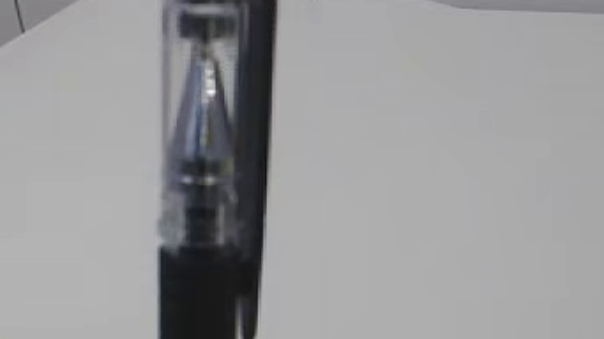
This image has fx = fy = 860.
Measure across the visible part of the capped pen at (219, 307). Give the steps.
Actual size: about 1.3 cm
Endpoints: (158, 306), (257, 308)
Size in pixels = sqrt((257 - 158)^2 + (308 - 306)^2) = 99 px
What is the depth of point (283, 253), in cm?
54.1
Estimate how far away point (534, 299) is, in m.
0.47
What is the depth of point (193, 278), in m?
0.10
